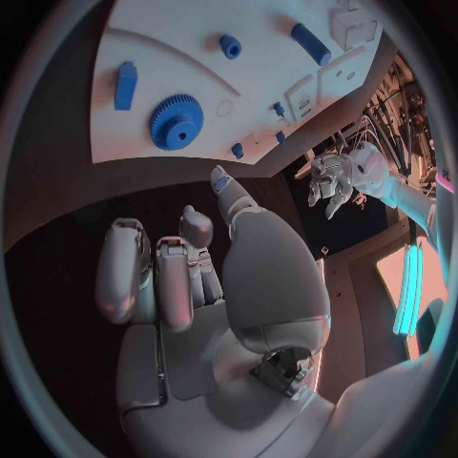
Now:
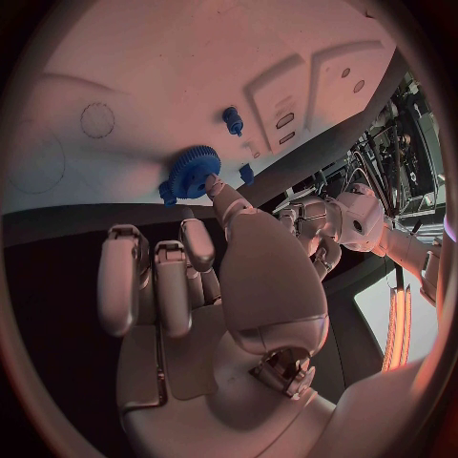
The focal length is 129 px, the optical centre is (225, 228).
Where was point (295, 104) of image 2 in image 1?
[309, 96]
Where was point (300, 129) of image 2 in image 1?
[313, 106]
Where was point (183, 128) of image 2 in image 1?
[256, 113]
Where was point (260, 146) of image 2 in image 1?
[290, 120]
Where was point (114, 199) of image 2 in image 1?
[206, 154]
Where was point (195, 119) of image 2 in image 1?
[261, 109]
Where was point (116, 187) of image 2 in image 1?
[212, 145]
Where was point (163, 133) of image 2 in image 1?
[247, 116]
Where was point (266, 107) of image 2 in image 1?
[295, 100]
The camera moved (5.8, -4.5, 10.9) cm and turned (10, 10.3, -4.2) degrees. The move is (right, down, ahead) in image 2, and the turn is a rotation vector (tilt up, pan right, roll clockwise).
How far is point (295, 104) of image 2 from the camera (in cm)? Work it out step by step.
Match in image 1: (309, 96)
Lens distortion: too large to triangulate
Depth by eye ≈ 9.3 cm
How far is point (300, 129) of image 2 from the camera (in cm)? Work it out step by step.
Match in image 1: (313, 106)
Lens distortion: too large to triangulate
Depth by eye ≈ 13.4 cm
